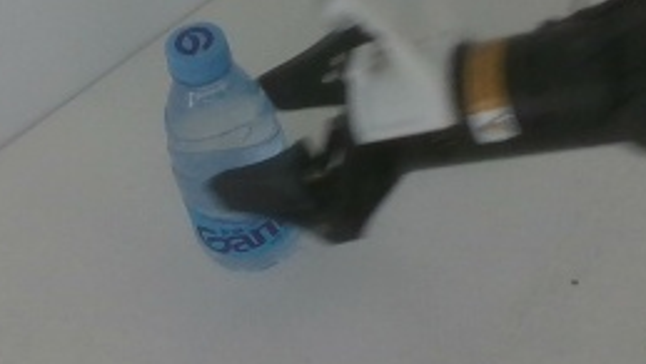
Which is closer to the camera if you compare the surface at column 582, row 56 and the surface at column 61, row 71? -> surface at column 582, row 56
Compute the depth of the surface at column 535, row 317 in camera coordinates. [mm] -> 628
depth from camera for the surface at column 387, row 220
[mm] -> 683
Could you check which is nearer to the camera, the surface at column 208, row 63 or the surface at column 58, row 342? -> surface at column 208, row 63
